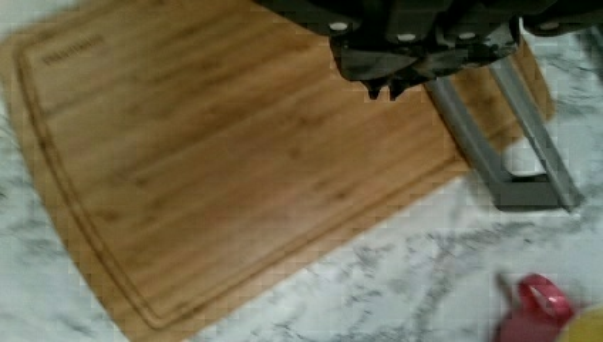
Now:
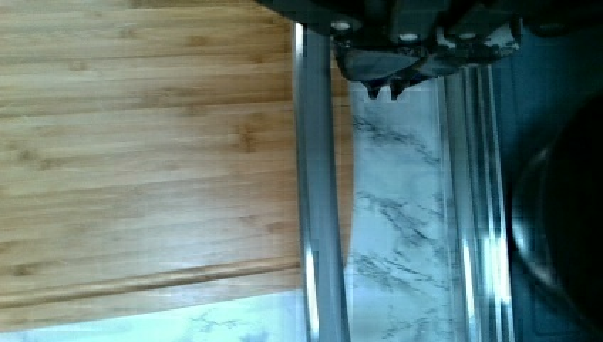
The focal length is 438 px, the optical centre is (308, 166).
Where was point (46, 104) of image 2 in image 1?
[294, 78]
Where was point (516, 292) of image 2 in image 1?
out of view
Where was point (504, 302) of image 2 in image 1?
out of view
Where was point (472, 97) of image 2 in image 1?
out of view
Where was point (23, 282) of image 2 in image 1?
[344, 204]
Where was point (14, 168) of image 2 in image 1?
[298, 130]
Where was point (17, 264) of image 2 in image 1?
[334, 193]
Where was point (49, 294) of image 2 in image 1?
[365, 204]
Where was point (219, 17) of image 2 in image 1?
out of view
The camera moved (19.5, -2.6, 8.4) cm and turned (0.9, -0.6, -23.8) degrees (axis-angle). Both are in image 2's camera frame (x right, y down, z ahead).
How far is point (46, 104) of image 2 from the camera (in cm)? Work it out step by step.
Same point in image 1: (294, 78)
Lens distortion: small
Without the rotation = (294, 78) rotated by (-0.9, 0.6, 23.8) degrees = (334, 88)
Disparity in x = 334 - 46 = 288 px
Pixels from centre = 334 - 308 = 26 px
Depth = (focal length · move right - pixels from centre · move ahead) / disparity = (438 · 19.5 - 26 · 8.4) / 288 = (8541 - 218.4) / 288 = 8322.6 / 288 = 28.9 cm
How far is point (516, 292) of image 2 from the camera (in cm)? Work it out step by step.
Same point in image 1: out of view, so can't triangulate
Estimated depth ≈ 30.8 cm
